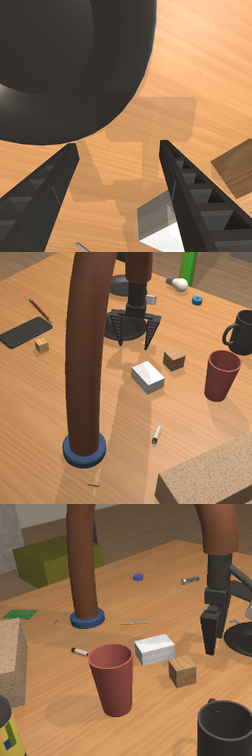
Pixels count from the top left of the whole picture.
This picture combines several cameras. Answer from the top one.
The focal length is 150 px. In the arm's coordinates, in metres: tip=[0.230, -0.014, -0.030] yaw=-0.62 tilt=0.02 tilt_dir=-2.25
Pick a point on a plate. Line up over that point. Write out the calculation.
Plate: at (53, 65)
Going straight down, the gripper lands at: (119, 138)
Gap right in the picture ≈ -0.037 m
Gap up in the picture ≈ 0.059 m
Picture right, in the arm's axes = (cos(yaw), sin(yaw)) = (cos(-0.62), sin(-0.62)) = (0.814, -0.581)
Picture up, in the arm's axes = (-sin(yaw), cos(yaw)) = (0.581, 0.814)
Move = gap right × picture right + gap up × picture up = -0.037 × (0.814, -0.581) + 0.059 × (0.581, 0.814) = (0.004, 0.070) m
Goal = tip + move = (0.230, -0.014) + (0.004, 0.070) = (0.234, 0.056) m
Length of the move = √(0.004² + 0.070²) = 0.070 m
Lined up to begin with (within 0.02 m)? 0.070 ≥ 0.02, so no
